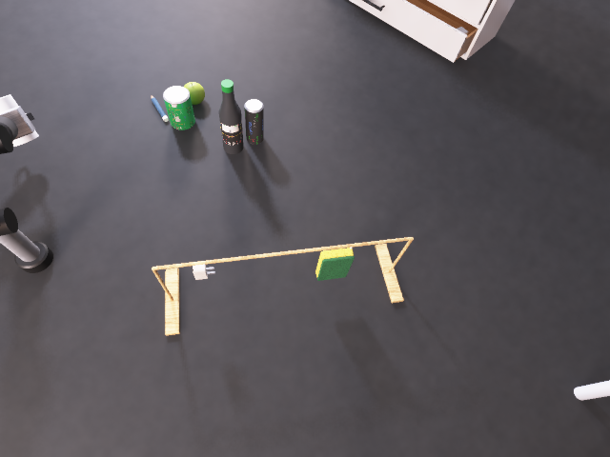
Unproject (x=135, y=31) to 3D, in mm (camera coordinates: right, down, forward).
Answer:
(-611, -711, 1386)

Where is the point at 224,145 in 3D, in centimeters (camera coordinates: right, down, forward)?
(-23.5, -24.4, 112.3)

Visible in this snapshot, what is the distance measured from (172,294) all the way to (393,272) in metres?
0.542

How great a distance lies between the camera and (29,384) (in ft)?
2.587

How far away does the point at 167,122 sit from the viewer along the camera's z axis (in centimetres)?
118.2

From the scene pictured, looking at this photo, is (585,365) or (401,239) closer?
(401,239)

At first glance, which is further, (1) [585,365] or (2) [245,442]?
(1) [585,365]

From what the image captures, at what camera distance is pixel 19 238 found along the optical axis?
821 mm

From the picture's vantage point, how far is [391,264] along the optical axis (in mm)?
992

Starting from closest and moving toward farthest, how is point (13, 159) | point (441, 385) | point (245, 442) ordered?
point (245, 442)
point (441, 385)
point (13, 159)

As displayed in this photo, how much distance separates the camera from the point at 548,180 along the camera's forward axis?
120.7 cm

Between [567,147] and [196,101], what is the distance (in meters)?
1.230

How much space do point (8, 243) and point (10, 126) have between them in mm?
253

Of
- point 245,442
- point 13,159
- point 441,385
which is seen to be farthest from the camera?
point 13,159

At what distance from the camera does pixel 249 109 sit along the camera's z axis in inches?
41.56

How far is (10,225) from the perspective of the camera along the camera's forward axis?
772 millimetres

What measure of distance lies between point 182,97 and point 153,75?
28.4cm

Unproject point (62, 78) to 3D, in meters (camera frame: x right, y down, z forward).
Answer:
(-0.780, -0.483, 1.235)

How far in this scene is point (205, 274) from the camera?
31.46 inches

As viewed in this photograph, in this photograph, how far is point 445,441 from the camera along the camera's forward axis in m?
0.806

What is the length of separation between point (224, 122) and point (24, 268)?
0.589 meters

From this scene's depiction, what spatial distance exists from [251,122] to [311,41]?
1.886ft

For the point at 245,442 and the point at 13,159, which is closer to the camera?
the point at 245,442
